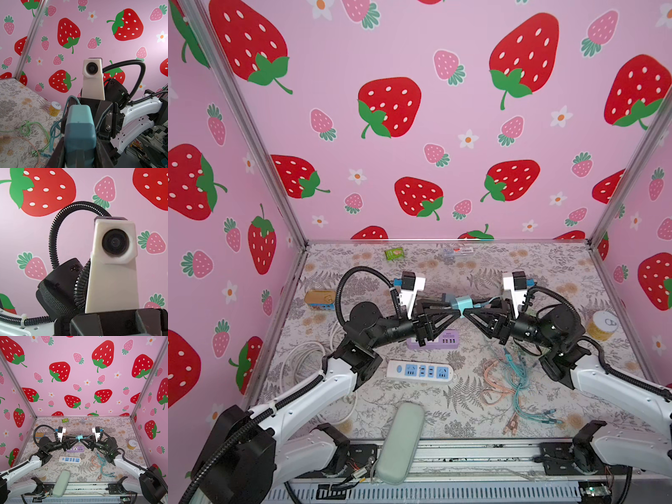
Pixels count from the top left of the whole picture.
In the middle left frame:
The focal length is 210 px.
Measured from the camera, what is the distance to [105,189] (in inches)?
27.68

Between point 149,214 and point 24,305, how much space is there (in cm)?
48.2

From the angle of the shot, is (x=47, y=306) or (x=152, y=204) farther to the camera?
(x=152, y=204)

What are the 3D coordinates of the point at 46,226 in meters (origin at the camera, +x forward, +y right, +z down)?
(0.738, -0.101, -0.069)

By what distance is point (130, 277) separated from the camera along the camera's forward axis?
7.20 inches

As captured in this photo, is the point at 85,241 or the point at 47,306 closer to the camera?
the point at 47,306

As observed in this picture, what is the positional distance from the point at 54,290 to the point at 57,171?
0.526 metres

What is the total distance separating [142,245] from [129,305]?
1.747 ft

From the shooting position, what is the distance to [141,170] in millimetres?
681

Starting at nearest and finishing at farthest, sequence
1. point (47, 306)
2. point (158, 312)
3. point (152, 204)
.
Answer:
1. point (158, 312)
2. point (47, 306)
3. point (152, 204)

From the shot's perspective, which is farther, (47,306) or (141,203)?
(141,203)

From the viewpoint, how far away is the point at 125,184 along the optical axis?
691 millimetres

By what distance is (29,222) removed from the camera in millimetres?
747

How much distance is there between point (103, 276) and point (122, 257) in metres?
0.022

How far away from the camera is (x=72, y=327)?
16.7 cm

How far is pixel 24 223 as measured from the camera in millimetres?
749

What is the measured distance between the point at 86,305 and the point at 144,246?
0.541 m

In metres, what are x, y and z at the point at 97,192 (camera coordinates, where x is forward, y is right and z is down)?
(0.708, 0.049, -0.170)

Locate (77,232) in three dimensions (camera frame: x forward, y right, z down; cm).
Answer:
(72.2, -1.0, -5.4)

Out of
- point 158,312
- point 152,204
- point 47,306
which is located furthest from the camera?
point 152,204

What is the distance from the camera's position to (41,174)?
73.5cm

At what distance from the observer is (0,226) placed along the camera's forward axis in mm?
762

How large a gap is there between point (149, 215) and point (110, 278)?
0.548 meters
